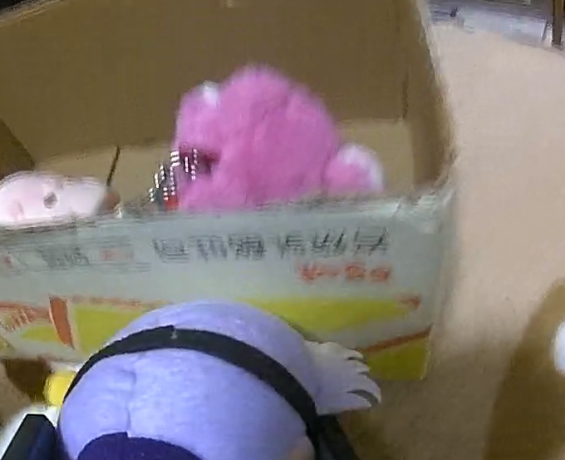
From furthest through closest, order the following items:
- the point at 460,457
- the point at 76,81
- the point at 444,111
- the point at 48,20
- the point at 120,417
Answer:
the point at 76,81, the point at 48,20, the point at 460,457, the point at 444,111, the point at 120,417

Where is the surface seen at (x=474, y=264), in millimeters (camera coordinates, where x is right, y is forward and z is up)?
(85, 216, -13)

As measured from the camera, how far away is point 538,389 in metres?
0.175

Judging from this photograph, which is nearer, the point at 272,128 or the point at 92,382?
the point at 92,382

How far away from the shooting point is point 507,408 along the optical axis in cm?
17.4

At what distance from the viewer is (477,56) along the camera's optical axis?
0.311 meters

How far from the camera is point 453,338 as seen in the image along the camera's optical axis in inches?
7.73

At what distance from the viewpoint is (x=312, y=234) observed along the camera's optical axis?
114mm

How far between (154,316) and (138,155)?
0.198 meters

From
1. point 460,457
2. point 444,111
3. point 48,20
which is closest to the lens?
point 444,111

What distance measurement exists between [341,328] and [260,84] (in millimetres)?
76

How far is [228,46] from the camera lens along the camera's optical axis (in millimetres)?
237

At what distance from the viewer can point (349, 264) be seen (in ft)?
0.403

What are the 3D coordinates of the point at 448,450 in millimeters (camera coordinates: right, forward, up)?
(64, 170, -77)

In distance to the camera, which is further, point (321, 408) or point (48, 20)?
point (48, 20)

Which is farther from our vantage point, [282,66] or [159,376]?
[282,66]

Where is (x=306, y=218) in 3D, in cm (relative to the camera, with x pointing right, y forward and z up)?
(0.5, 10.9, 0.2)

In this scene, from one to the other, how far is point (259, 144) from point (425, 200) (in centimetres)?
4.0

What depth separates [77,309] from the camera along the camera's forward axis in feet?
0.529

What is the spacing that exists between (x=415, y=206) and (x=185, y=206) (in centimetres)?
5.4

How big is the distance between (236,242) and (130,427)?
0.048 m

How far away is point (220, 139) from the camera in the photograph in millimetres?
120

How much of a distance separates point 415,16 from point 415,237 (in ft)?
0.260
